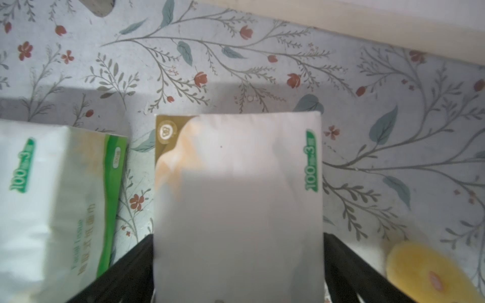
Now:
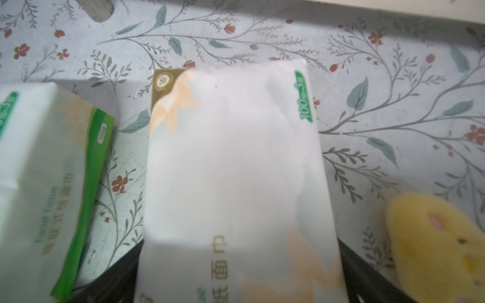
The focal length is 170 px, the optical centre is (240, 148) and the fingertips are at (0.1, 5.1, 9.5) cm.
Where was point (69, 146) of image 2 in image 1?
[88, 181]
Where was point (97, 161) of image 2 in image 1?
[115, 183]
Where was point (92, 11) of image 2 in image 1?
[91, 6]
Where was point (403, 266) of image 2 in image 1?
out of view
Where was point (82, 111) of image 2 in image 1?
[96, 144]
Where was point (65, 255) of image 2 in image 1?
[96, 269]
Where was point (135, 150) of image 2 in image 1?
[148, 170]
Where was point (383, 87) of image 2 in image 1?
[414, 119]
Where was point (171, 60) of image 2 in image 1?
[181, 71]
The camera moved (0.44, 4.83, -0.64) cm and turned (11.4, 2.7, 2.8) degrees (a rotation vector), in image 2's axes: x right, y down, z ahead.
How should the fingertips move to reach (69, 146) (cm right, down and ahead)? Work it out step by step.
In image 1: (88, 181)
Lens distortion: small
Without the rotation = (88, 181) rotated by (-11.4, -2.7, -2.8) degrees = (65, 229)
Disparity in y = 229 - 146 = 83 px
Pixels from centre = 229 - 148 = 81 px
Depth = (focal length * move down - pixels from centre * move ahead) / disparity = (170 * 4.83 - 81 * (-0.64)) / 83 = (821.1 - (-51.84)) / 83 = 872.94 / 83 = 10.5 cm
Right of the camera = (x - centre x) * depth / focal length = (69 - 240) * 10.5 / 170 = -10.6 cm
Down from the camera = (y - centre y) * depth / focal length = (146 - 148) * 10.5 / 170 = -0.1 cm
From the fingertips = (right, down, depth) - fingertips = (-10.6, -0.1, 10.5) - (0.1, 5.1, 9.5) = (-10.7, -5.2, 1.0) cm
Between the fingers? no
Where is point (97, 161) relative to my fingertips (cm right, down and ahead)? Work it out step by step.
In image 1: (115, 183)
Lens distortion: small
Without the rotation = (115, 183) rotated by (-11.4, -2.7, -2.8) degrees = (96, 230)
Disparity in y = 230 - 161 = 69 px
Pixels from centre = 230 - 148 = 82 px
Depth = (focal length * move down - pixels from centre * move ahead) / disparity = (170 * 4.83 - 82 * (-0.64)) / 69 = (821.1 - (-52.48)) / 69 = 873.58 / 69 = 12.7 cm
Right of the camera = (x - centre x) * depth / focal length = (97 - 240) * 12.7 / 170 = -10.7 cm
Down from the camera = (y - centre y) * depth / focal length = (161 - 148) * 12.7 / 170 = 1.0 cm
From the fingertips = (right, down, depth) - fingertips = (-10.7, 1.0, 12.7) - (0.1, 5.1, 9.5) = (-10.8, -4.1, 3.2) cm
Between the fingers? no
